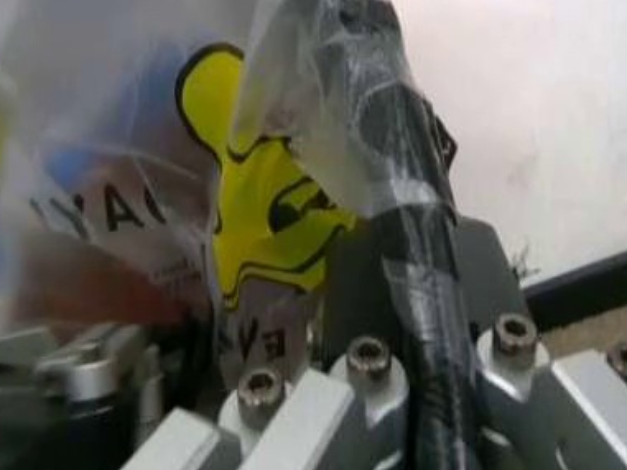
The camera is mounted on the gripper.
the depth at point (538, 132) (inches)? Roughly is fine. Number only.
18
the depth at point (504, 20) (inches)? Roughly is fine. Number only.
16
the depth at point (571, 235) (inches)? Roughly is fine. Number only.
20
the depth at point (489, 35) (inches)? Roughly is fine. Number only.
16
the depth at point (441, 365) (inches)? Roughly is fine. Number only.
3
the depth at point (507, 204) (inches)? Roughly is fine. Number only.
19
